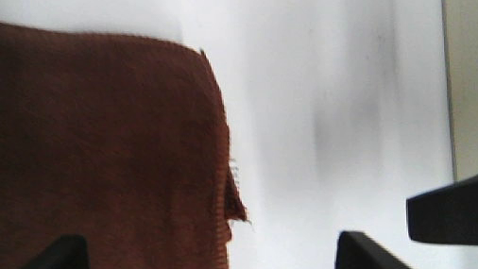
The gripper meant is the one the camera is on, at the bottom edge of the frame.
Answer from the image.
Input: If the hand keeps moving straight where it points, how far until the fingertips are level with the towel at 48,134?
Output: 0.074 meters
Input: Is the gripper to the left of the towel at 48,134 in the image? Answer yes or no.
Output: no
